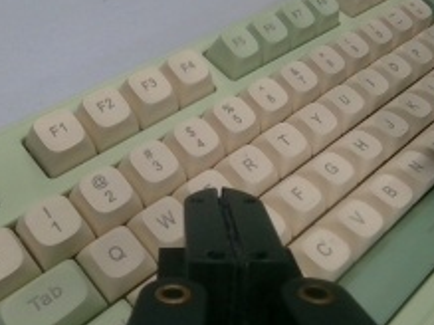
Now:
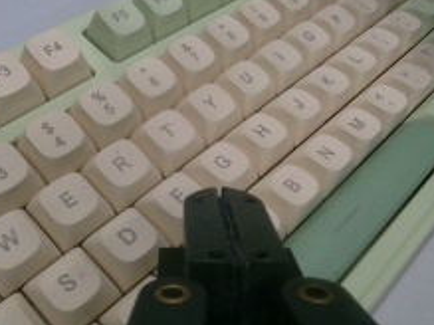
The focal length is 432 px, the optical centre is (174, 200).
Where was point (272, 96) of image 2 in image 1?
[365, 116]
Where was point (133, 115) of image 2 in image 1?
[255, 125]
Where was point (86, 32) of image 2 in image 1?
[205, 54]
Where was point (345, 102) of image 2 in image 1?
[427, 124]
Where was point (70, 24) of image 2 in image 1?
[193, 46]
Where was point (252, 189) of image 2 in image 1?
[355, 192]
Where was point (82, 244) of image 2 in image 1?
hidden
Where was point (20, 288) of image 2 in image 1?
hidden
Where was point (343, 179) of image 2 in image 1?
[429, 189]
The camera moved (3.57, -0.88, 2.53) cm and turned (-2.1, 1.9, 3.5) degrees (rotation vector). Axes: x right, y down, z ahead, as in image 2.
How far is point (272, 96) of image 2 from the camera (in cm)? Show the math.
Same point in image 1: (365, 116)
Lens distortion: small
With the camera's turn undone = (365, 116) rotated by (2.1, -1.9, -3.5) degrees = (344, 90)
Parallax in x = 344 - 272 = 72 px
Pixels from centre = 344 - 174 = 170 px
Depth = (focal length * move right - pixels from centre * move ahead) / parallax = (432 * 3.57 - 170 * 2.53) / 72 = (1542.24 - 430.1) / 72 = 1112.14 / 72 = 15.4 cm
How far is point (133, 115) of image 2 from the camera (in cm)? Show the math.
Same point in image 1: (255, 125)
Lens distortion: small
With the camera's turn undone = (255, 125) rotated by (2.1, -1.9, -3.5) degrees = (236, 105)
Parallax in x = 236 - 133 = 103 px
Pixels from centre = 236 - 174 = 62 px
Depth = (focal length * move right - pixels from centre * move ahead) / parallax = (432 * 3.57 - 62 * 2.53) / 103 = (1542.24 - 156.86) / 103 = 1385.38 / 103 = 13.5 cm
